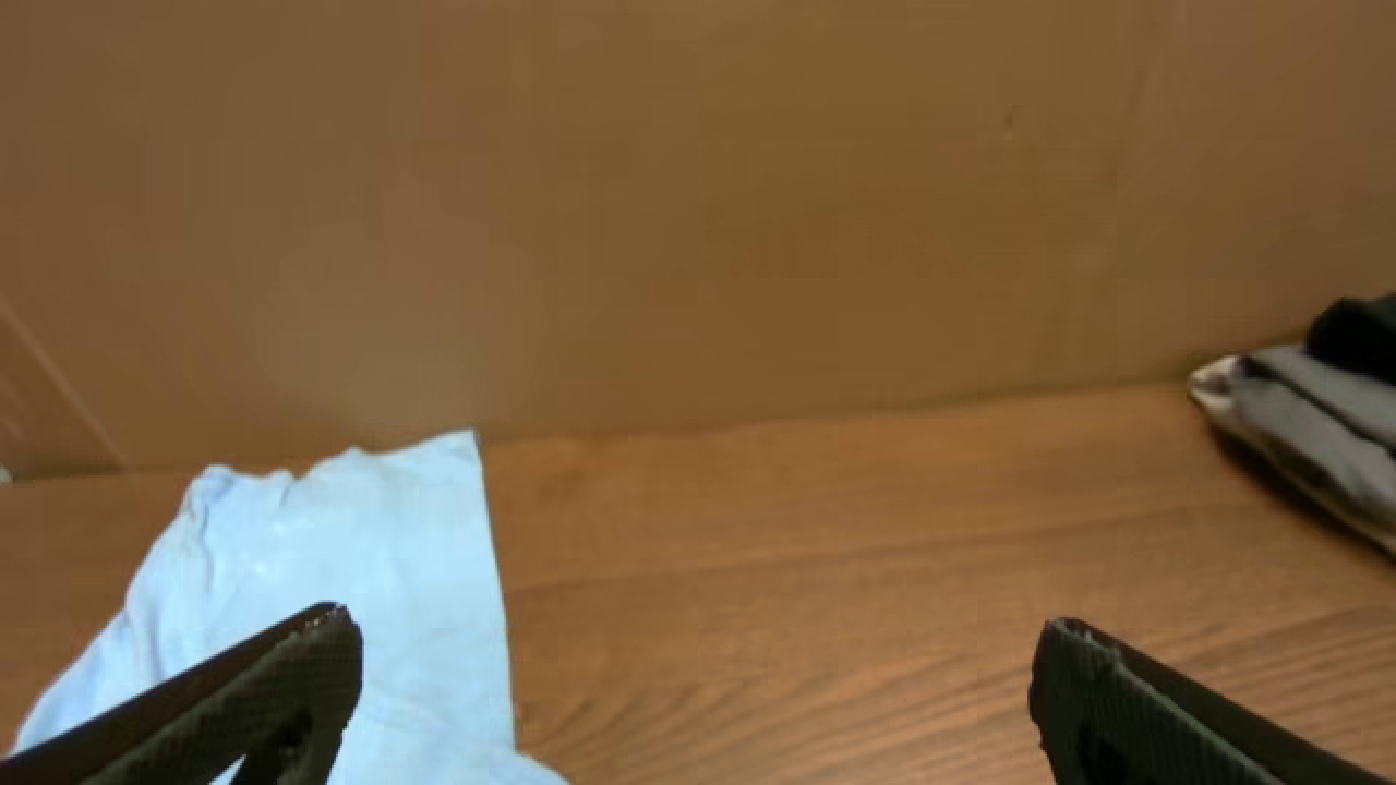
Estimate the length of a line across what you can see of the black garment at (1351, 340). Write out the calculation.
Actual span ≈ 5.3 cm
Opposite edges: (1351, 299), (1351, 369)
Span in pixels = 369 - 299 = 70 px
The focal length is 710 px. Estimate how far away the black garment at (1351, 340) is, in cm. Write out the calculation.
Depth = focal length × actual span / span in pixels = 710 × 5.3 / 70 = 53.8 cm
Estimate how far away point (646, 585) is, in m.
0.483
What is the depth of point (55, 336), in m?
0.507
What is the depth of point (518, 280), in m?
0.524
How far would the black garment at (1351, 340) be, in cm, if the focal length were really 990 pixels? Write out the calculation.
Depth = focal length × actual span / span in pixels = 990 × 5.3 / 70 = 75.0 cm
